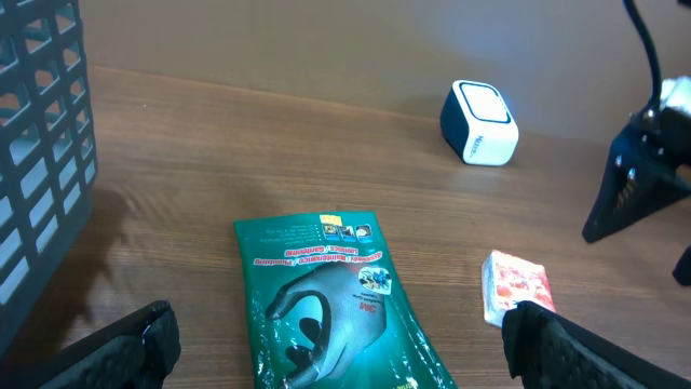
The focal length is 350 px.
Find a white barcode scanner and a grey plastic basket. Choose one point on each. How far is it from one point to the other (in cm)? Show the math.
White barcode scanner: at (478, 124), depth ~ 50.5 cm
Grey plastic basket: at (46, 120), depth ~ 23.3 cm
Gap across the image ~ 39.6 cm
Depth gap = 50.5 - 23.3 = 27.2 cm
Distance = sqrt(gap across the image**2 + depth gap**2) = sqrt(39.6**2 + 27.2**2) = 48.0 cm
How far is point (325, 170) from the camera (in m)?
0.441
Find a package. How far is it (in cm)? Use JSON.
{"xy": [337, 336], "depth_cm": 24.6}
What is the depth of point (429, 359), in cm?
25.0
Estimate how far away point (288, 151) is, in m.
0.458
